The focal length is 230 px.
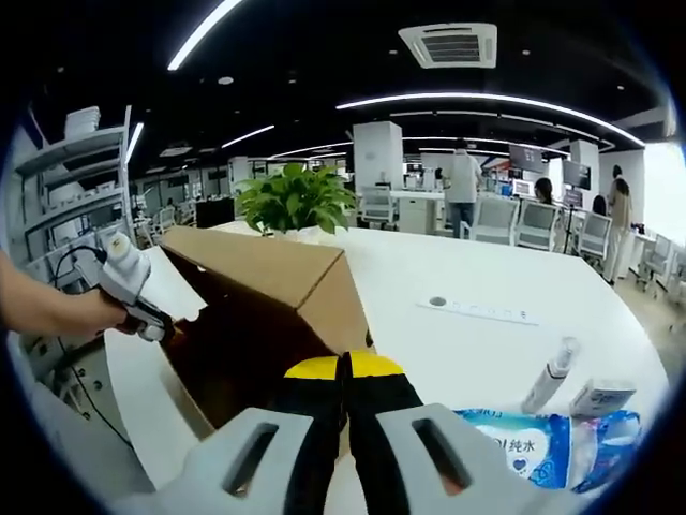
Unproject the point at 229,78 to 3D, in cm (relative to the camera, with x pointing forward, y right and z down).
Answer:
(207.4, -154.3, -236.2)

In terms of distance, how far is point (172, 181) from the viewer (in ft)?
15.902

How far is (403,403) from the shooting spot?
63 mm

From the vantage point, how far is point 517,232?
1.819 meters

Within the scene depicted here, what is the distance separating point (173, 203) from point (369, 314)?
6838mm

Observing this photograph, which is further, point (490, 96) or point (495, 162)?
point (495, 162)

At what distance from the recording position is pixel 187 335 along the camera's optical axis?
0.273m

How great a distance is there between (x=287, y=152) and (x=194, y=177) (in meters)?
2.925

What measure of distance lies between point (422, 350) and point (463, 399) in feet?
0.396

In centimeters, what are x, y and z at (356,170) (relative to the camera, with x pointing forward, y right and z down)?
(549.8, 31.6, -212.9)

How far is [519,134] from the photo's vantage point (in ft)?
13.384

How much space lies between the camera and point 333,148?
18.039 feet

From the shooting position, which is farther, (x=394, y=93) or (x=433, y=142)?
(x=433, y=142)

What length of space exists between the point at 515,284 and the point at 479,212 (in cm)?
162.3

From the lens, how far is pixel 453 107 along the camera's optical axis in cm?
378.5

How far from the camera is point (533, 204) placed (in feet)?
5.384

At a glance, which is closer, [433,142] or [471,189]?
[471,189]
